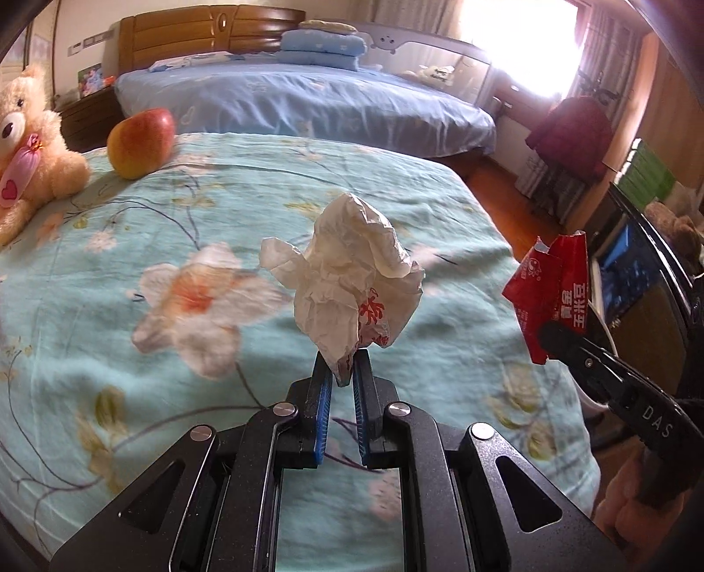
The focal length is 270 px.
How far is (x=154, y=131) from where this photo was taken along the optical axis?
205 millimetres

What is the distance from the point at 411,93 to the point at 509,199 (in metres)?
1.389

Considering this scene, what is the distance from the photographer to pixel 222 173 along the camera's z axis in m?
0.256

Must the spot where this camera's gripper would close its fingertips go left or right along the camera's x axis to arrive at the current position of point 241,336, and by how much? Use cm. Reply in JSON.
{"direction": "left", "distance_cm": 5.5}

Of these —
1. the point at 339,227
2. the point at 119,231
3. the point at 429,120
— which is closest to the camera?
the point at 339,227

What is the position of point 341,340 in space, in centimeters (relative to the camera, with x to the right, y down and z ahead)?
(0.1, 2.0, 10.4)

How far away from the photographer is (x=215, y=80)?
0.374 meters

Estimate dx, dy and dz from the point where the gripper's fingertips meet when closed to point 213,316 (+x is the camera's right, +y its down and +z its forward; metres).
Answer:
(-0.076, -0.018, 0.022)

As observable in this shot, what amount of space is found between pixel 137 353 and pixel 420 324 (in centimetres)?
18.1

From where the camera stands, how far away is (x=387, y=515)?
97 millimetres

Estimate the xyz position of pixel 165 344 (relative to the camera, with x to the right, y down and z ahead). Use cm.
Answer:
(-10.2, 3.2, 13.4)

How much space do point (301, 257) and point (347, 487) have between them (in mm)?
110

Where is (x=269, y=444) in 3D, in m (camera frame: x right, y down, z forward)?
(-0.018, 0.041, 0.062)

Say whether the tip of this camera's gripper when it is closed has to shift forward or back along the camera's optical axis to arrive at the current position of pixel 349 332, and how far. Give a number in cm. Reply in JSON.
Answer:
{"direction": "back", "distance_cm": 2.6}

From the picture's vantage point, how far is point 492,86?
118.2cm

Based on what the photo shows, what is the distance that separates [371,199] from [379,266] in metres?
0.180

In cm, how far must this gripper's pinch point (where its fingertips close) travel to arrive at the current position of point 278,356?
3.6

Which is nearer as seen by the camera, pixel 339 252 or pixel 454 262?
pixel 339 252

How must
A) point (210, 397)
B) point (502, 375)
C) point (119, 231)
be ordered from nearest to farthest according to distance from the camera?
point (210, 397) → point (502, 375) → point (119, 231)

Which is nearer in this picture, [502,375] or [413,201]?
[502,375]

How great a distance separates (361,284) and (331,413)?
0.070m

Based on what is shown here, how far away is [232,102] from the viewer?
36.6 cm

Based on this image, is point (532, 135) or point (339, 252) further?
point (532, 135)

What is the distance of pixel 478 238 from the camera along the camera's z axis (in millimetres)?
258

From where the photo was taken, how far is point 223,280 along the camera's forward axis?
0.560 feet

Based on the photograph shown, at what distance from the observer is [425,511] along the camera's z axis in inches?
1.60

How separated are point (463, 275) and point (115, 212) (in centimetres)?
33.4
